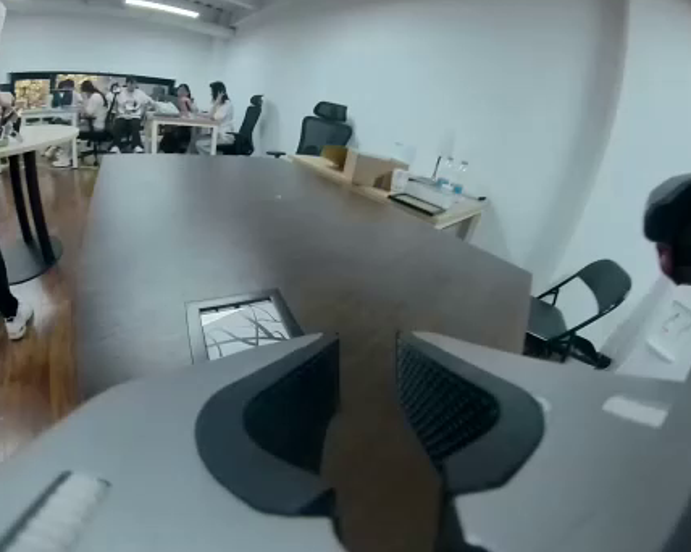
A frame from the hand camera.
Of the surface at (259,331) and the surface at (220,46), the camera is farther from the surface at (220,46).
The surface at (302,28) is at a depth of 1.76 meters.
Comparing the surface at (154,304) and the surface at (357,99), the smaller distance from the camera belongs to the surface at (154,304).
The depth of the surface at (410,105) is 1.42 meters.
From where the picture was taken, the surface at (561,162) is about 0.96 meters away.
